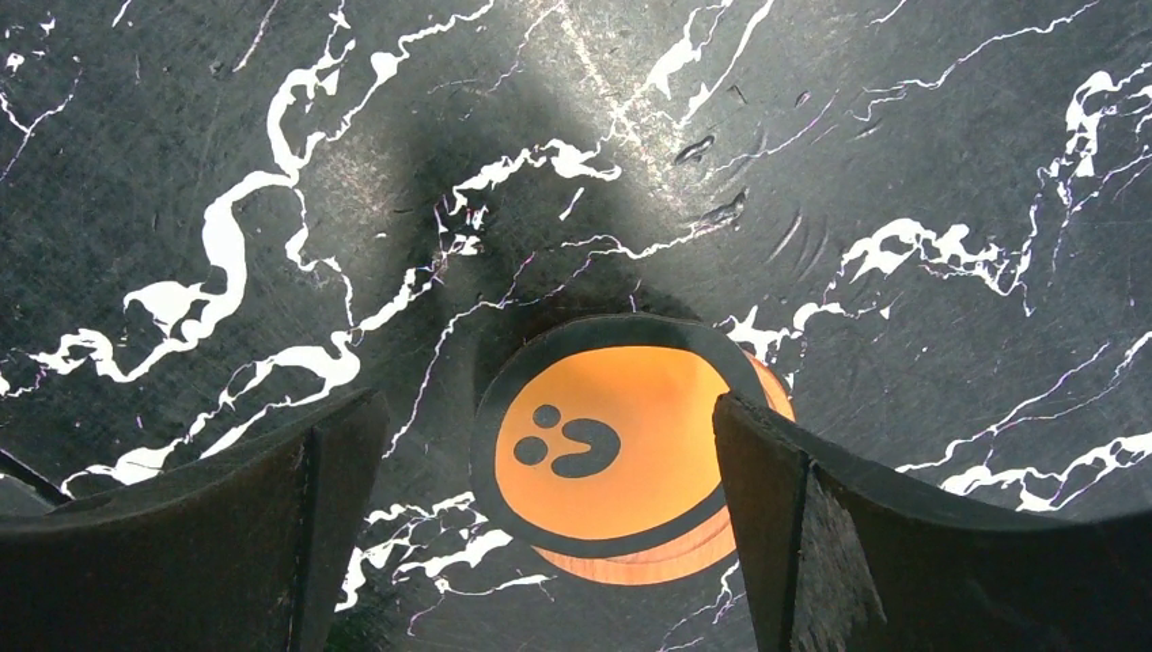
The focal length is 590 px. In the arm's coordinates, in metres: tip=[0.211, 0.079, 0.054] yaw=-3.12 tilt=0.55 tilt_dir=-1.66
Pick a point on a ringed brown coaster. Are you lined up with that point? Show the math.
Ringed brown coaster: pixel (594, 448)
Spot straight below the gripper: (546, 401)
Offset right in the picture: about 0.012 m
Offset up in the picture: about -0.011 m
Picture right, in the arm's axes = (cos(yaw), sin(yaw)) = (cos(-3.12), sin(-3.12)) = (-1.000, -0.022)
Picture up, in the arm's axes = (-sin(yaw), cos(yaw)) = (0.022, -1.000)
Move = offset right * picture right + offset up * picture up = 0.012 * (-1.000, -0.022) + (-0.011) * (0.022, -1.000) = (-0.012, 0.011) m
Target = tip + move = (0.211, 0.079) + (-0.012, 0.011) = (0.199, 0.090) m
Distance to move = sqrt((-0.012)^2 + 0.011^2) = 0.016 m
Lined up (within 0.02 m)? 0.016 < 0.02, so yes
